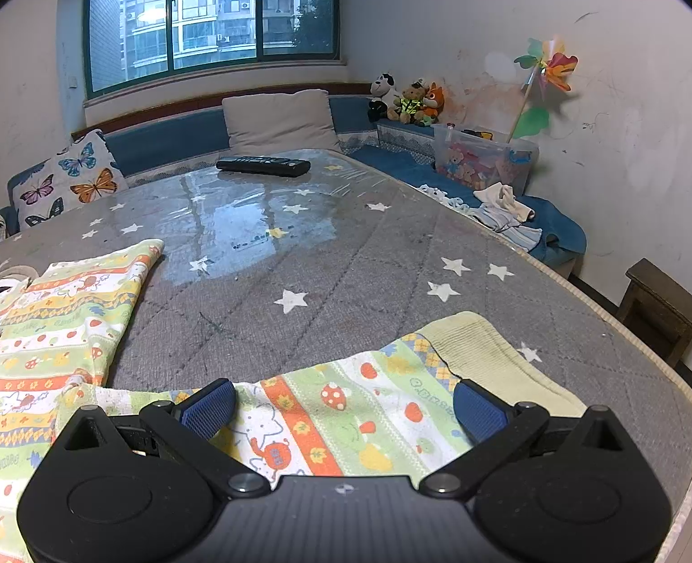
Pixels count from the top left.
How far back from the lens is the point at (444, 225) in inches?
=> I'd estimate 12.4 inches.
Say which is more distant from the camera: the point at (489, 68) or the point at (127, 195).
=> The point at (489, 68) is farther.
Looking at this photo, what's the depth of the point at (368, 28) in inches?
=> Roughly 76.3 inches.
Camera distance of the point at (495, 244) in inches?
=> It's about 11.3 inches away.
